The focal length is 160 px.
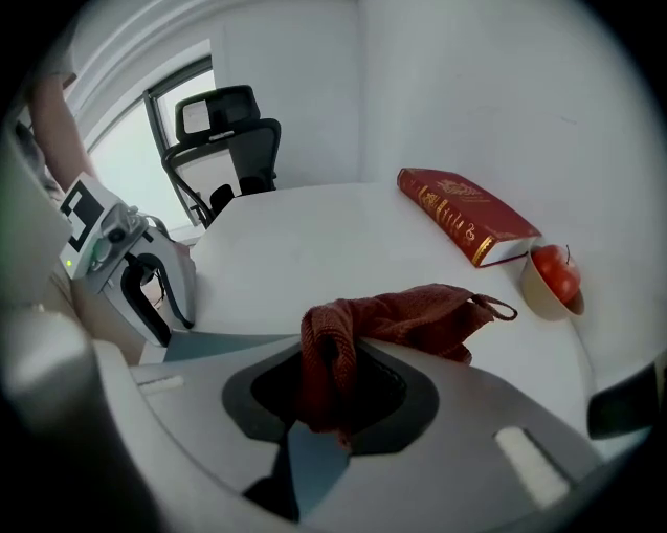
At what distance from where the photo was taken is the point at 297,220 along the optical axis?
268 mm

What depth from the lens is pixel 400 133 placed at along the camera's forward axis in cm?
52.1

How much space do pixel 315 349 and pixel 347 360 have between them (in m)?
0.02

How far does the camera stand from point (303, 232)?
0.24 metres

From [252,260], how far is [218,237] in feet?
0.39

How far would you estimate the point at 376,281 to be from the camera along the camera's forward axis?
173 mm

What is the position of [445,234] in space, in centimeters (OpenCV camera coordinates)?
(18.4, -5.3, 22.5)

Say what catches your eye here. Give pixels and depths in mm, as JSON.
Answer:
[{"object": "cloth", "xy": [418, 312], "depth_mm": 103}]

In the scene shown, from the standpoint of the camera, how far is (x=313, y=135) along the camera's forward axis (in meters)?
1.00

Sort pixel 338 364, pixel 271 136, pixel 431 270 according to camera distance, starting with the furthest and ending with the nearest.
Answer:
pixel 271 136 → pixel 431 270 → pixel 338 364

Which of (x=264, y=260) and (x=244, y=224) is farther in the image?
(x=244, y=224)

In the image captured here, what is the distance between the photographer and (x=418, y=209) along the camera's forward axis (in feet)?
0.91

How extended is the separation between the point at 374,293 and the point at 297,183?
4.611 feet

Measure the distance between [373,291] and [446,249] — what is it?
138 mm

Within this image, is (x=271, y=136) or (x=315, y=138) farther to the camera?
(x=315, y=138)

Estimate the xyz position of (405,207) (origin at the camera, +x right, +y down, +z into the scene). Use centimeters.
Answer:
(14.2, -11.5, 28.4)

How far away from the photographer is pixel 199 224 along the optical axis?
1.72 m

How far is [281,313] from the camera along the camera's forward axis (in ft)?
0.50
